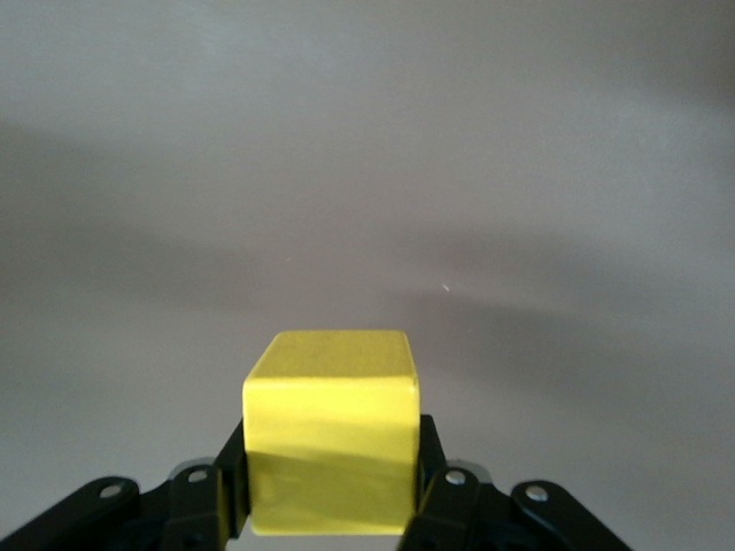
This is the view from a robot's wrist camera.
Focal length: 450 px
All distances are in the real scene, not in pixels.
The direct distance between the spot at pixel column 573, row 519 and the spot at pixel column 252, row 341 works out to 32 centimetres.
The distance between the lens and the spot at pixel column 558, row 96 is 31 centimetres.
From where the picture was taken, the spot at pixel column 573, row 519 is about 10 centimetres away.
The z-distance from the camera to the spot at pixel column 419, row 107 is 32 centimetres.
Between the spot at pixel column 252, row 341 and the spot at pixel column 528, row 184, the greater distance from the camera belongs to the spot at pixel column 252, row 341.
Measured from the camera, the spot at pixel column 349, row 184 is 34 centimetres away.
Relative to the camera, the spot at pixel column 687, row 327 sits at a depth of 35 centimetres.
